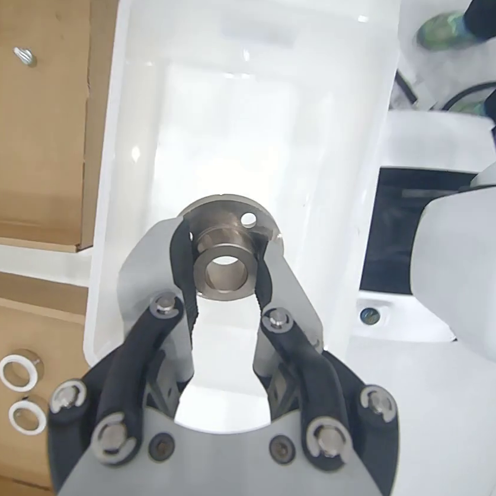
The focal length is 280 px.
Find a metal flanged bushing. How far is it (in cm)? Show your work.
Pixel: (229, 227)
Endpoints: (224, 195), (245, 297)
Span in the image = √((245 − 224)² + (297 − 195)²) = 104 px
Physical span ≈ 4.8 cm
Distance = focal length × physical span / span in the image = 280 × 4.8 / 104 = 12.9 cm
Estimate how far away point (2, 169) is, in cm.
30.1
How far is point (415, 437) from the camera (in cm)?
123.5
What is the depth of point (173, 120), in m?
0.29
